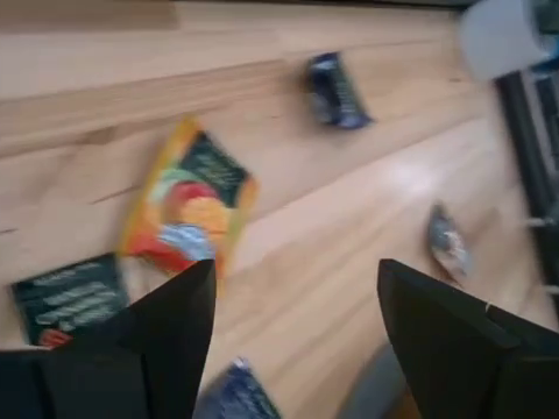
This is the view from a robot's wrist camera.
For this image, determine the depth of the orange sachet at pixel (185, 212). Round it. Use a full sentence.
Along the camera's viewing axis, the orange sachet at pixel (185, 212) is 7 inches out.

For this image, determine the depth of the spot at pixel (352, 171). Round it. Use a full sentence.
Along the camera's viewing axis, the spot at pixel (352, 171) is 12 inches out.

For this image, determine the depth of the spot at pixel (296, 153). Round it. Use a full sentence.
Along the camera's viewing axis, the spot at pixel (296, 153) is 10 inches out.

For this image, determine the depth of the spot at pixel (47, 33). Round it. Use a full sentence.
Along the camera's viewing axis, the spot at pixel (47, 33) is 6 inches out.

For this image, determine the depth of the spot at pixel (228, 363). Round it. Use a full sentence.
Along the camera's viewing axis, the spot at pixel (228, 363) is 8 inches out.

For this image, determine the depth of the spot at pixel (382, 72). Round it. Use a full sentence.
Along the camera's viewing axis, the spot at pixel (382, 72) is 14 inches out.

